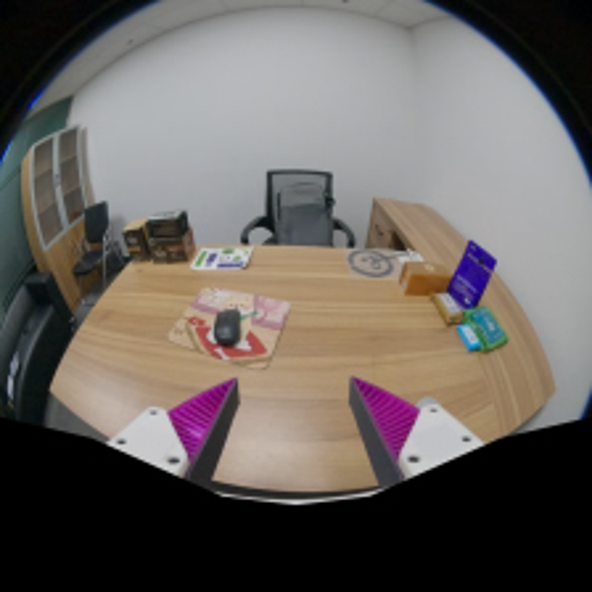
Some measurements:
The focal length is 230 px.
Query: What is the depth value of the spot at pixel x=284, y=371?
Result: Maybe 0.44 meters.
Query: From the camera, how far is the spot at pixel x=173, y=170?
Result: It's about 1.57 meters away.
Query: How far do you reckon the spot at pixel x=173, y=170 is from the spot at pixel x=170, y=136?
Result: The distance is about 0.33 meters.
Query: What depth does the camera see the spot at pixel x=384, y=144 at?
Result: Maybe 1.44 meters.
